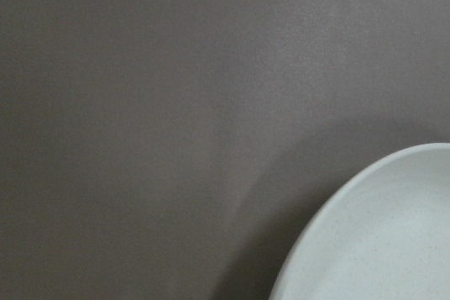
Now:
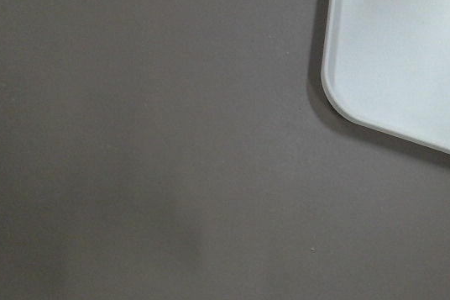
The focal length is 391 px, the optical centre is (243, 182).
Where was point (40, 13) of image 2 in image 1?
out of view
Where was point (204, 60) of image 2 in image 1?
out of view
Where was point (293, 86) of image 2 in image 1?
out of view
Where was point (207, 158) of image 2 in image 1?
out of view
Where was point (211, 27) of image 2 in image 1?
out of view
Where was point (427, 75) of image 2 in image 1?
out of view
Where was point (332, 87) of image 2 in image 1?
out of view
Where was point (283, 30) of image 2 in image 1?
out of view
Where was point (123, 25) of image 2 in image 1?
out of view
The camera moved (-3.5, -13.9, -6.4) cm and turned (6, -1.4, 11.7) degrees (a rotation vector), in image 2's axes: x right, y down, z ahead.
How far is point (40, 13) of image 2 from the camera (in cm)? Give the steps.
In image 1: out of view, so can't triangulate
Depth by eye ≈ 24.1 cm
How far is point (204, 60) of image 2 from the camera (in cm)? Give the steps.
In image 1: out of view, so can't triangulate
Depth by eye ≈ 27.0 cm
